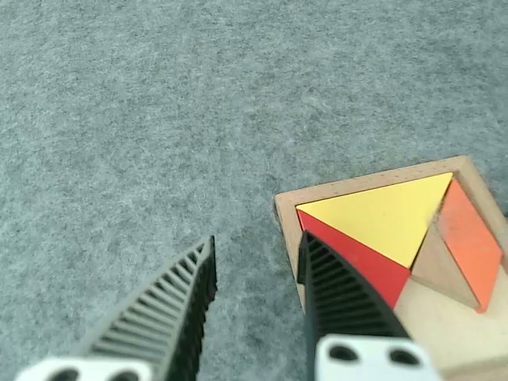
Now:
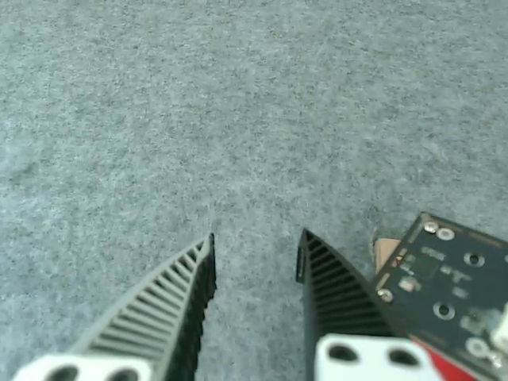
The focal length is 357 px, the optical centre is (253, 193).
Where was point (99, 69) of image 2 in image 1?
out of view
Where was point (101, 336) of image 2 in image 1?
on the gripper
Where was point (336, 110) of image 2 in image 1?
[215, 94]
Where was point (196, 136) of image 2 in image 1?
[77, 163]
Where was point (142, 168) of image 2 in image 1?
[28, 214]
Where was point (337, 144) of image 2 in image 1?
[223, 127]
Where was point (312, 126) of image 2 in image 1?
[194, 117]
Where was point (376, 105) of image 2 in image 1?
[252, 77]
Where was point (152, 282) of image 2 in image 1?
on the gripper
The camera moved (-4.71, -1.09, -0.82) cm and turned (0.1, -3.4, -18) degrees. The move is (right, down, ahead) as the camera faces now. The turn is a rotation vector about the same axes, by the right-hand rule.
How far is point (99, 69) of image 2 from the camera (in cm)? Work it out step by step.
Match in image 1: out of view, so can't triangulate
Depth by eye ≈ 26.3 cm
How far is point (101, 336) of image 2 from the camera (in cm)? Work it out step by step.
Match in image 1: it moves with the camera, so can't triangulate
Depth by eye ≈ 8.3 cm
